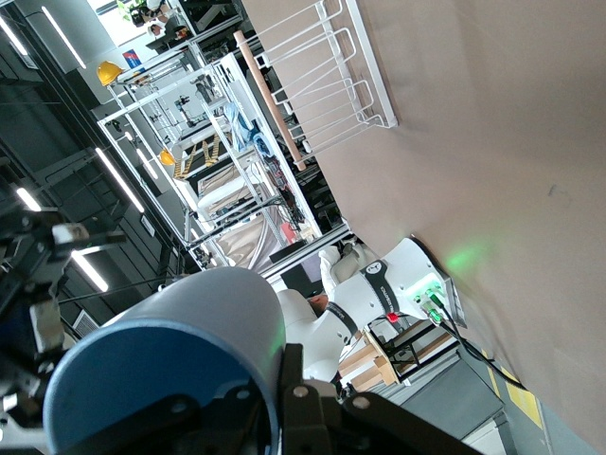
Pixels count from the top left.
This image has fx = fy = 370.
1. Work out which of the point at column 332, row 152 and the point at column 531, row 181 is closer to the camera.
the point at column 531, row 181
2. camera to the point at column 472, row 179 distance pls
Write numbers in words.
fifty-three centimetres
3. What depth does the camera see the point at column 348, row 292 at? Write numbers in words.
eighty-six centimetres
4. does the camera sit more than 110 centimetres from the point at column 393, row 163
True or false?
false
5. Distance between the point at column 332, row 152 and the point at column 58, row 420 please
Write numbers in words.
one hundred fourteen centimetres
